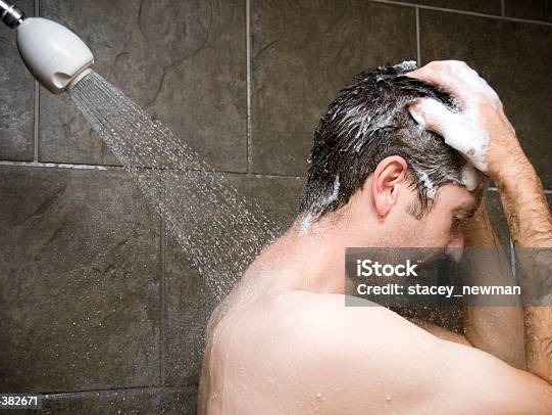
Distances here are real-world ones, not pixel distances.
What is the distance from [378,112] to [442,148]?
108 millimetres

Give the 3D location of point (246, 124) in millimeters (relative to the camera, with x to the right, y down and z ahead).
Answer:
(-65, -182, 1580)

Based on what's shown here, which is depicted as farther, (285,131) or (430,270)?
(285,131)

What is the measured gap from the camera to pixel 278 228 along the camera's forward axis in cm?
159

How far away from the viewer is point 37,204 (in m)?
1.40

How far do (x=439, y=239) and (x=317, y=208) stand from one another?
0.19 metres

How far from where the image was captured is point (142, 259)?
147 centimetres

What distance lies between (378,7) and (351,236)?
0.88 meters

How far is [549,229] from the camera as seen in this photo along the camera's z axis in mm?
1028

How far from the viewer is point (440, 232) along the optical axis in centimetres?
109

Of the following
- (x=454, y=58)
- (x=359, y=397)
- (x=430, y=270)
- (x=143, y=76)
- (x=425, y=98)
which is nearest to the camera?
(x=359, y=397)

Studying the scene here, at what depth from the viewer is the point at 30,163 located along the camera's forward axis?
4.59ft

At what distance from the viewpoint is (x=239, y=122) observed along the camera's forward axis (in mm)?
1573

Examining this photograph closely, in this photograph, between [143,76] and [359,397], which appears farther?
[143,76]

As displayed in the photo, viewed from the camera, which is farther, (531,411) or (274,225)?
(274,225)

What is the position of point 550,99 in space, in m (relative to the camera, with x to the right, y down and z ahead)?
(0.73, -0.28, 1.90)

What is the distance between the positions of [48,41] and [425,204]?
587 millimetres

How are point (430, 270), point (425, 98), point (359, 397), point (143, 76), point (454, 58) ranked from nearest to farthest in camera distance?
point (359, 397) < point (425, 98) < point (430, 270) < point (143, 76) < point (454, 58)

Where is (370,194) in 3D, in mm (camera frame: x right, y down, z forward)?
(138, -19, 1047)

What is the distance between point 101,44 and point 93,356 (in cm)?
62

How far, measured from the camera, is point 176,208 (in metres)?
1.49

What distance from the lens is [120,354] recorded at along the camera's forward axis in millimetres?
1440

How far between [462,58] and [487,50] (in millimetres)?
82
